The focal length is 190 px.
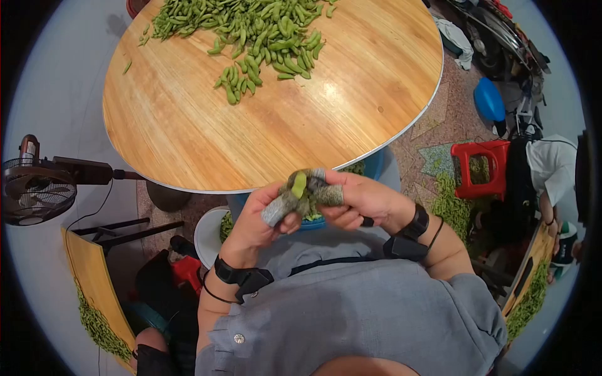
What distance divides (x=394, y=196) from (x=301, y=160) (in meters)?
0.159

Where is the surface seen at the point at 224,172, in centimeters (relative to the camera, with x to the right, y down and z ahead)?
(-12.7, -1.4, 31.7)

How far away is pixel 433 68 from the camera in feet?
1.045

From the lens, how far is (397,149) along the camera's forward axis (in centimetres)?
107.0

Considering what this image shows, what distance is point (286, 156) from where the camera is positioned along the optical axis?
31.6 cm

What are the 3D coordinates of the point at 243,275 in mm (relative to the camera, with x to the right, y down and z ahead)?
(-86, 152, 271)

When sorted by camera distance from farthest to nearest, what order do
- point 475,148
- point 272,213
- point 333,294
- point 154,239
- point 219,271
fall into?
point 154,239, point 475,148, point 219,271, point 272,213, point 333,294

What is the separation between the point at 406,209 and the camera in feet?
0.781

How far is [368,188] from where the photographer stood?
219 millimetres

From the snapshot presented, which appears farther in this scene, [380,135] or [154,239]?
[154,239]

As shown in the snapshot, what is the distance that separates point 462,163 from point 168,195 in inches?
77.27

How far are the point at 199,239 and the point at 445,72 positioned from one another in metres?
2.061

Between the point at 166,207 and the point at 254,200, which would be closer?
the point at 254,200

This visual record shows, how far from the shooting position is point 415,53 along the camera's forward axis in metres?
0.319

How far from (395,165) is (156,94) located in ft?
2.270

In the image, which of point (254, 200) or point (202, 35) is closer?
point (254, 200)

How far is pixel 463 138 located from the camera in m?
1.053

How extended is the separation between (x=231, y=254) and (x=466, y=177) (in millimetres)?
1380

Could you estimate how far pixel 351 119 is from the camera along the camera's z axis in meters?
0.317

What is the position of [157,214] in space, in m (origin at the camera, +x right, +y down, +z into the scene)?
(-1.013, 0.246, 1.102)

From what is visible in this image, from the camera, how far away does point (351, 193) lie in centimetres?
21.6

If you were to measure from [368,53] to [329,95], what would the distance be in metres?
0.146

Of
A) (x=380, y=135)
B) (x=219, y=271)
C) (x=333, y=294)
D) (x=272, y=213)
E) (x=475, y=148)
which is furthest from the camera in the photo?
(x=475, y=148)
